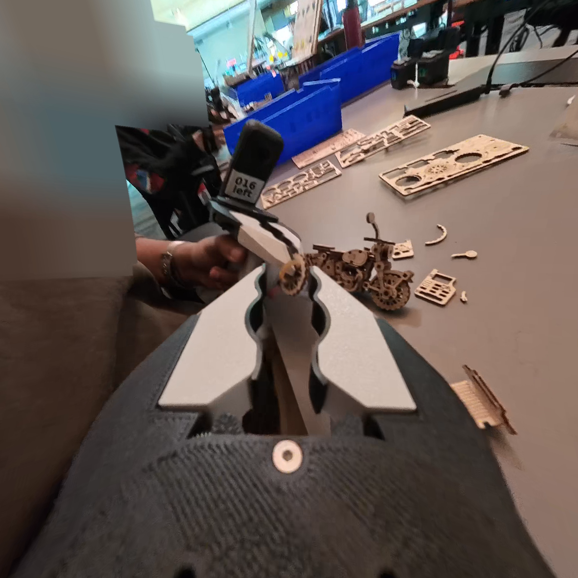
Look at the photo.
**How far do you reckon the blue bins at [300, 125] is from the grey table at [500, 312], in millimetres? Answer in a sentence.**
The straight-line distance between the blue bins at [300, 125] and the grey table at [500, 312] is 596 mm.

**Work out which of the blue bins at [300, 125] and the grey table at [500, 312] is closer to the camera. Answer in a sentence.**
Comparing the blue bins at [300, 125] with the grey table at [500, 312], the nearer to the camera is the grey table.

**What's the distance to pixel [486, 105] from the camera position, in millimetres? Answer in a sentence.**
Seen from the camera, pixel [486, 105] lies at a depth of 446 mm.

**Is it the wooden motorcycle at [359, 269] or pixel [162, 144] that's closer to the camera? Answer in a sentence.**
Looking at the wooden motorcycle at [359, 269] and pixel [162, 144], the camera sits closer to the wooden motorcycle at [359, 269].

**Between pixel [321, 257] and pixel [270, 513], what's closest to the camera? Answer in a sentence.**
Between pixel [321, 257] and pixel [270, 513], the one that comes first in depth is pixel [270, 513].

